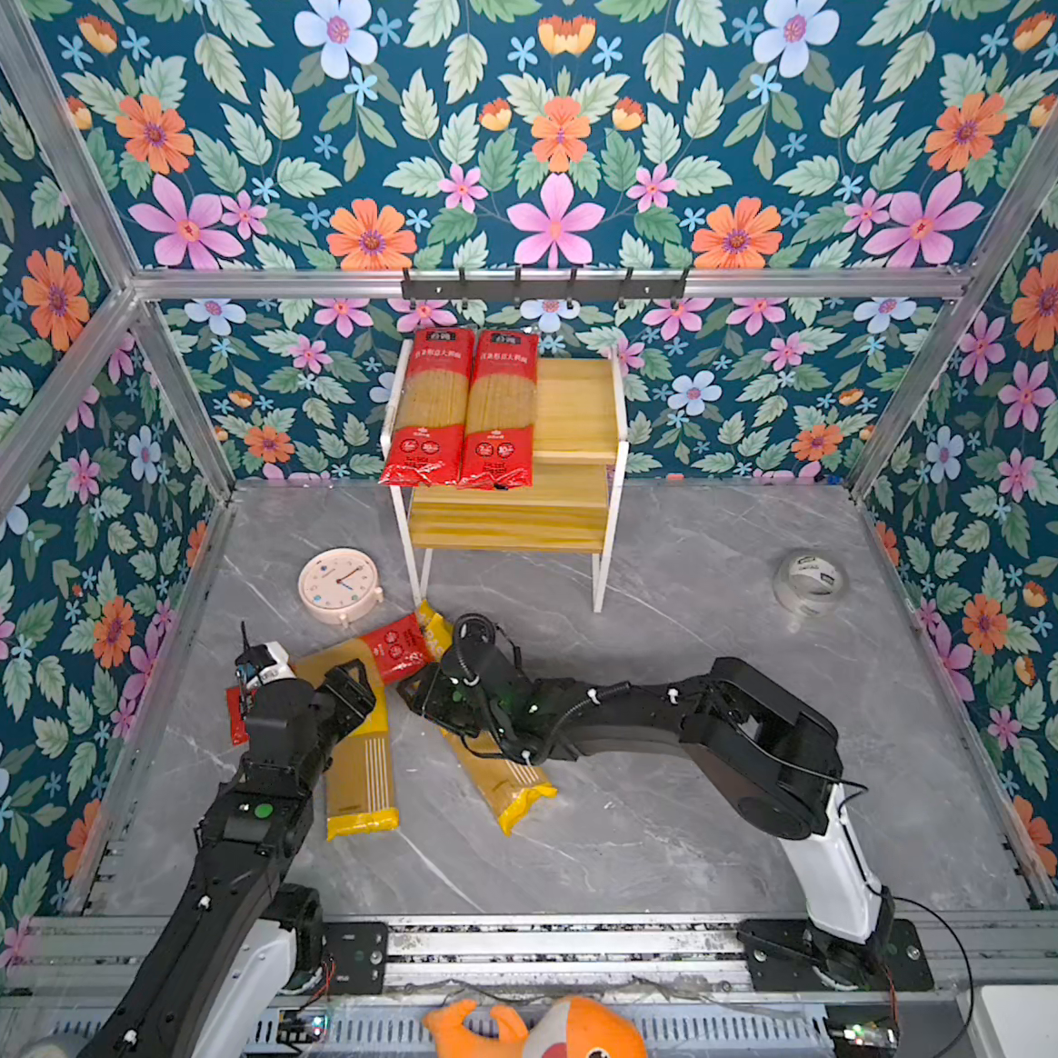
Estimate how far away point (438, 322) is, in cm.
101.9
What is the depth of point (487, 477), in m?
0.755
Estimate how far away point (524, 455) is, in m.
0.780
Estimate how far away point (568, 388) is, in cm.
87.2
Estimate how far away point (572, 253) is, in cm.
93.4
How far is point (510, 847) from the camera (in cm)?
84.0
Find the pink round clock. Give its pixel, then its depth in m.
(341, 585), 1.061 m
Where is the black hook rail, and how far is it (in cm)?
(464, 290), 93.7 cm
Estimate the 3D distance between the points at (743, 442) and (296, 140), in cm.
84.8
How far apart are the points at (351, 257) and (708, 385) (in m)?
0.600
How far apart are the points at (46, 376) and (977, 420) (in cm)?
125.2
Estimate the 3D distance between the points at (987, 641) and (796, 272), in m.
0.597
